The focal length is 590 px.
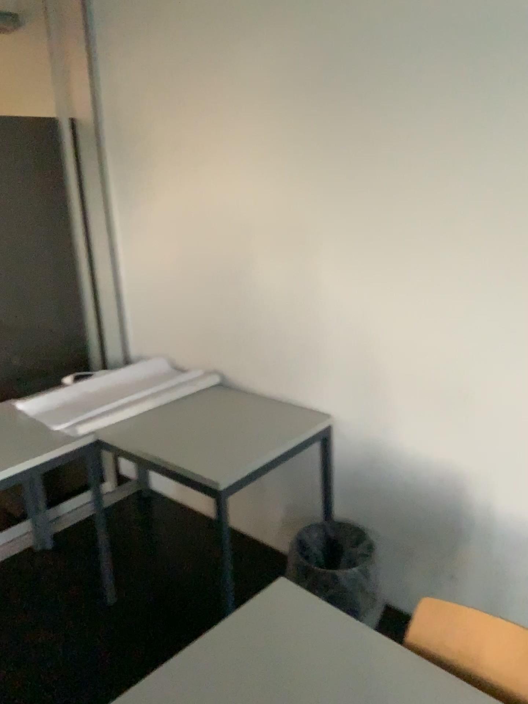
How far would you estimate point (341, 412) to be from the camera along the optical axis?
2.18 m

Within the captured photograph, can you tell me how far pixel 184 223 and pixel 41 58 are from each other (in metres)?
1.24

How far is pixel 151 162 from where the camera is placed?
8.35 ft

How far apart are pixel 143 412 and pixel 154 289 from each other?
712mm

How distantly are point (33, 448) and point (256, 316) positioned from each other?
3.13ft

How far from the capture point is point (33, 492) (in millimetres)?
2582

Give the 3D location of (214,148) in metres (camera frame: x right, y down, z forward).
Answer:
(-0.19, -0.76, 2.28)

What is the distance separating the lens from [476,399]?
1.80 meters

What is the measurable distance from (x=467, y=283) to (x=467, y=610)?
0.93 m

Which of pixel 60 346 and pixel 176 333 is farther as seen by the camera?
pixel 60 346

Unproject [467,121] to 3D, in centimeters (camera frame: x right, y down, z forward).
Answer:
(56, -61, 162)

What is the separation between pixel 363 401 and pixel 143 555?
1.24 metres

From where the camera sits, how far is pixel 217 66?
2172 millimetres

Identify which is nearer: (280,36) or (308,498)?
(280,36)

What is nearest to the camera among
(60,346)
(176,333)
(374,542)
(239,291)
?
(374,542)

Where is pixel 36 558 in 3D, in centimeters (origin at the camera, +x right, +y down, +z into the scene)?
(-101, 95, 262)

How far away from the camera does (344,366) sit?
6.94ft

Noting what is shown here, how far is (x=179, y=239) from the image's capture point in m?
2.55

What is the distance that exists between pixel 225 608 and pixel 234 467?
640mm

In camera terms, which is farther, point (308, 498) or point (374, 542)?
point (308, 498)

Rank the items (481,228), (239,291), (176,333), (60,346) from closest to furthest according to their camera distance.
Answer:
(481,228)
(239,291)
(176,333)
(60,346)

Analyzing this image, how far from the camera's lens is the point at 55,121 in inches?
110

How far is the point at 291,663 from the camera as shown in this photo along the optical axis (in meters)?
1.09
